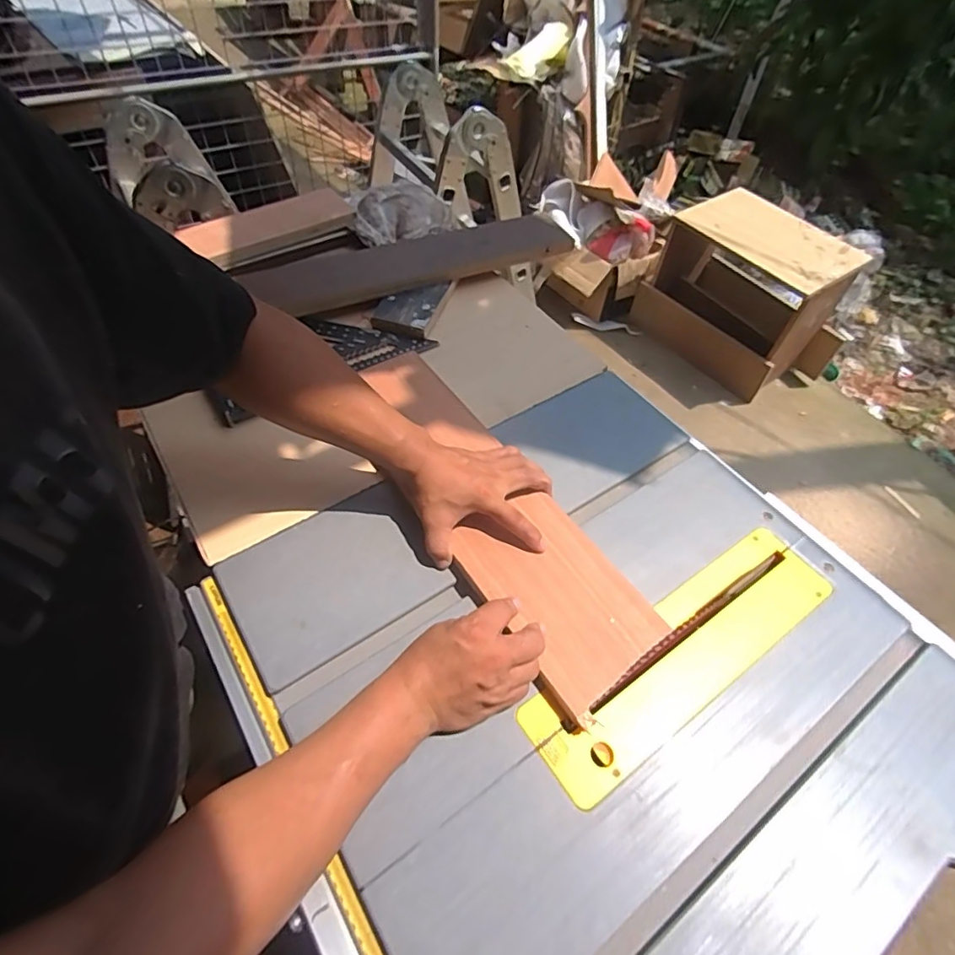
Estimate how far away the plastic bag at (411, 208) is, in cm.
95.1
